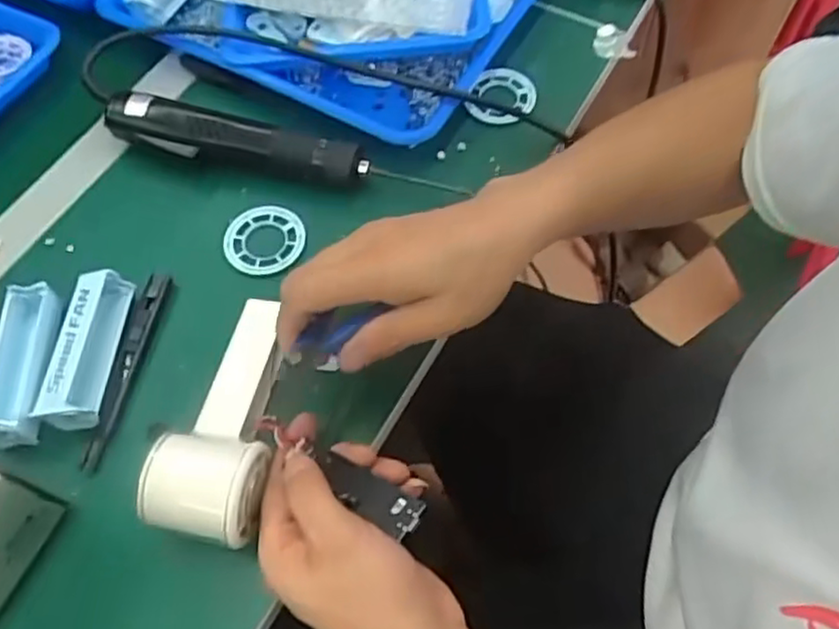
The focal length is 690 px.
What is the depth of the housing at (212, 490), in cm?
39.9
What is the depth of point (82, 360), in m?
0.434
